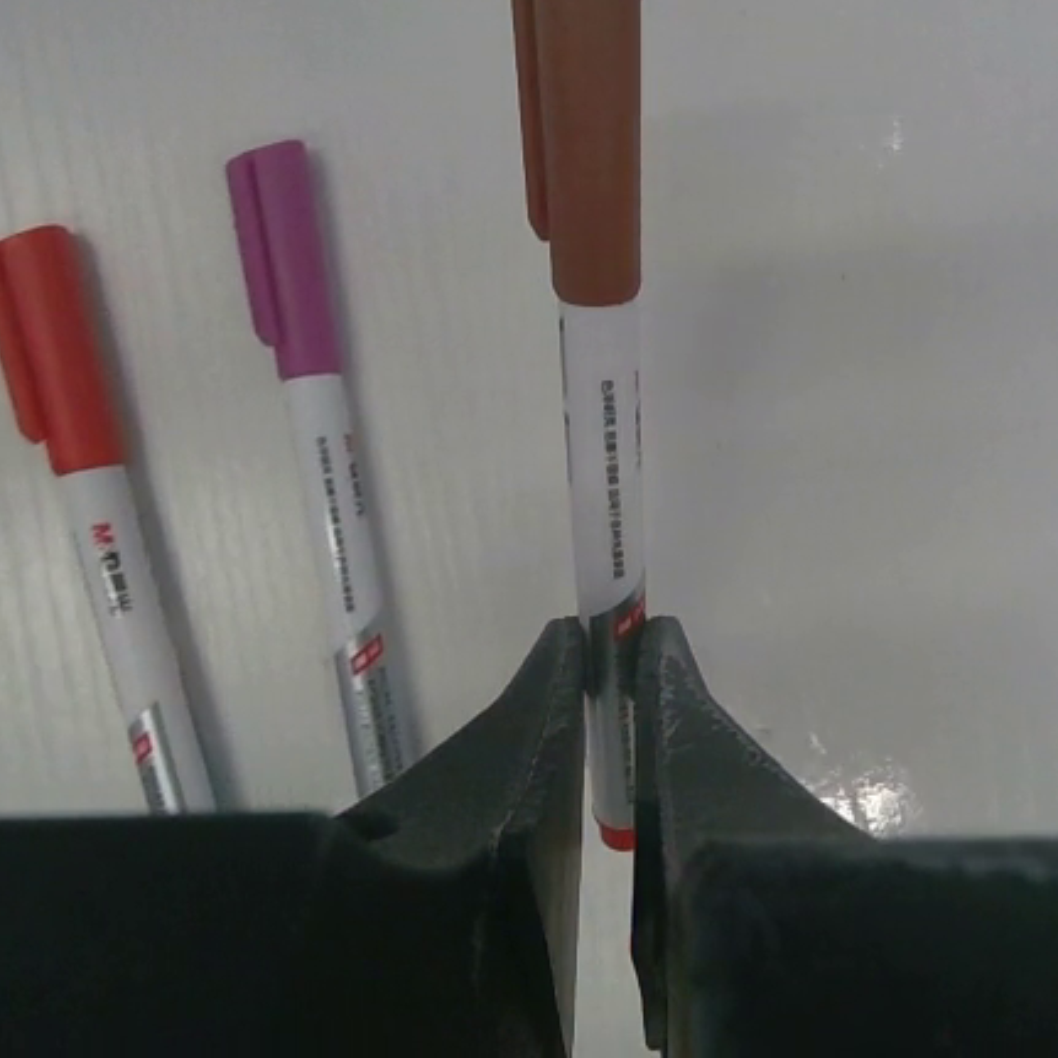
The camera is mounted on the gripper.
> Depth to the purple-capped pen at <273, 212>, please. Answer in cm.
The distance between the lens and the purple-capped pen at <273, 212> is 16.0 cm.
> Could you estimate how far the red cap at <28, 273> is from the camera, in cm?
Along the camera's viewing axis, the red cap at <28, 273> is 15.3 cm out.
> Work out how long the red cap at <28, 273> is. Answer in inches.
The object referred to as the red cap at <28, 273> is roughly 1.5 in long.
